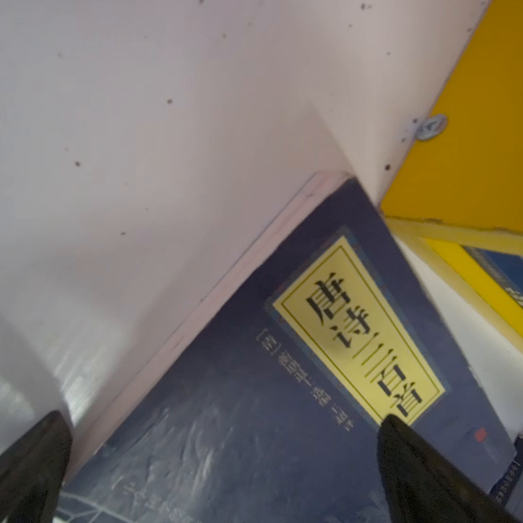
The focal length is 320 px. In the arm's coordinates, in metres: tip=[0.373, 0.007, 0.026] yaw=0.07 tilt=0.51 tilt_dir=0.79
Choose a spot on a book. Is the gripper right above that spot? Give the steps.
Book: at (317, 346)
Where the gripper would land: (214, 412)
Offset right in the image ~ 0.037 m
Offset up in the image ~ 0.014 m
Image right, in the arm's axes = (cos(yaw), sin(yaw)) = (cos(0.07), sin(0.07)) = (0.998, 0.070)
Image up, in the arm's axes = (-sin(yaw), cos(yaw)) = (-0.070, 0.998)
Move = offset right * image right + offset up * image up = 0.037 * (0.998, 0.070) + 0.014 * (-0.070, 0.998) = (0.036, 0.017) m
New position = tip + move = (0.373, 0.007) + (0.036, 0.017) = (0.409, 0.024) m
Length of the move = sqrt(0.036**2 + 0.017**2) = 0.040 m
Lined up (within 0.02 m)? 0.040 >= 0.02, so no
